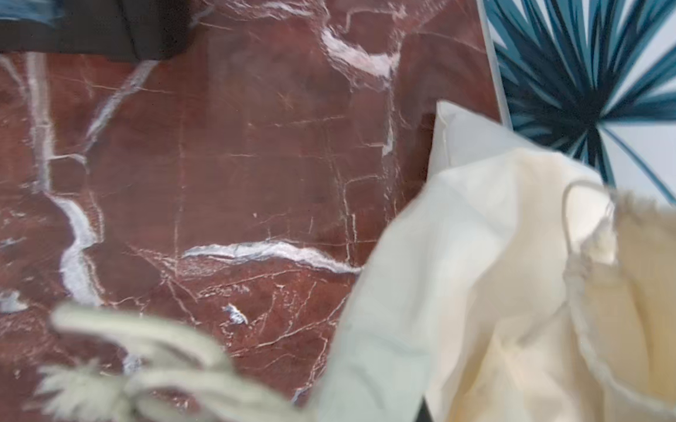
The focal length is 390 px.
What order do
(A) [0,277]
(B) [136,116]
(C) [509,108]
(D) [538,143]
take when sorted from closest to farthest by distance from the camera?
(A) [0,277]
(B) [136,116]
(D) [538,143]
(C) [509,108]

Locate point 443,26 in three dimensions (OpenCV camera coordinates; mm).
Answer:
(97, -158, 335)

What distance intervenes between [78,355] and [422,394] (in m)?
0.21

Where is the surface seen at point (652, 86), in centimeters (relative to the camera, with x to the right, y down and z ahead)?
(23.2, -8.5, 25.7)

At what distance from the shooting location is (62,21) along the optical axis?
197 mm

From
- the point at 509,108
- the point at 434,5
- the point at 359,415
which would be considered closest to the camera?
the point at 359,415

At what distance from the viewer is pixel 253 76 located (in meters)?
0.28

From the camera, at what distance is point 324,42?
298mm

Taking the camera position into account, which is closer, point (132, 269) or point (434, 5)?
point (132, 269)

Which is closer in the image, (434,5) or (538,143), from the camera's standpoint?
(434,5)

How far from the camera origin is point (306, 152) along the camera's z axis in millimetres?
281

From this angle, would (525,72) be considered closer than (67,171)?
No

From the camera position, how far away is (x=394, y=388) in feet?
0.28

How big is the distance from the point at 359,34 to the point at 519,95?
194 millimetres

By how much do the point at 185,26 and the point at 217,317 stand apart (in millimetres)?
162

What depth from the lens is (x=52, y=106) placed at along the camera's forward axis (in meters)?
0.24

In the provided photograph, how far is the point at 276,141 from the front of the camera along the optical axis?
0.28 meters

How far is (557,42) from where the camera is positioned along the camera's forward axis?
334mm

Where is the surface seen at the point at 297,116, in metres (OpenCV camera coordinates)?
(-0.028, -0.065, 0.283)

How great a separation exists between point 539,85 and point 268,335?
1.051 ft

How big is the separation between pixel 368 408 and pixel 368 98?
251 mm

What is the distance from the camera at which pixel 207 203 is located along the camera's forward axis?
25.8 centimetres

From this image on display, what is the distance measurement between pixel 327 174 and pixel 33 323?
0.569 feet
